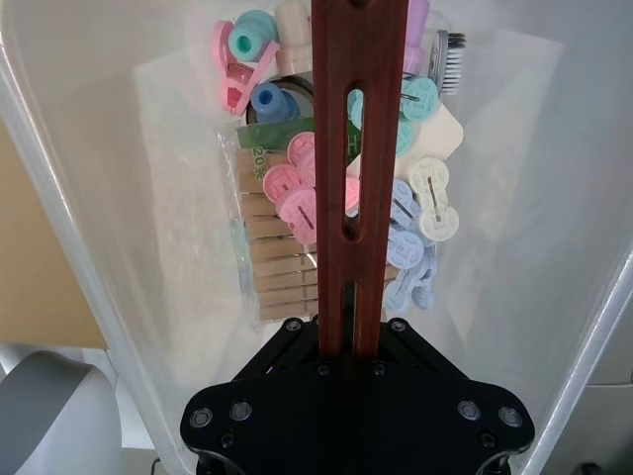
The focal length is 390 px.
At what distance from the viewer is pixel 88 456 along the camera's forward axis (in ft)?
1.562

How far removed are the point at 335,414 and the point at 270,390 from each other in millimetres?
21

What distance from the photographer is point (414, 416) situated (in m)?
0.106

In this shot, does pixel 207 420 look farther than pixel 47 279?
No

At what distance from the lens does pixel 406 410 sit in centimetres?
10.8

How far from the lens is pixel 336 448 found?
98 mm

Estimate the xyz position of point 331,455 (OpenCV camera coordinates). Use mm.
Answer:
(4, 55, 96)

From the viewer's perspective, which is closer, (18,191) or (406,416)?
(406,416)

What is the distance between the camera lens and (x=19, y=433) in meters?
0.400

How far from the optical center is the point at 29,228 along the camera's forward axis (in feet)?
1.230

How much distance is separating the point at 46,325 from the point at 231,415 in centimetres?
43.2

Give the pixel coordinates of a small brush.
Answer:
(450,60)

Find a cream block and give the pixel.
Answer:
[440,129]

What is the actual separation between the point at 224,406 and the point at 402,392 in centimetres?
5.2

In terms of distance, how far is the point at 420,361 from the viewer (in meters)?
0.133

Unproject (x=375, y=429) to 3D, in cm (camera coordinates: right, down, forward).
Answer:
(1.6, 5.1, 10.3)

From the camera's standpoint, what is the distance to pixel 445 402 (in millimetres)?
110

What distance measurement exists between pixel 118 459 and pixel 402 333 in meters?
0.584

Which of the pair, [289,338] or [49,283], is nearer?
[289,338]
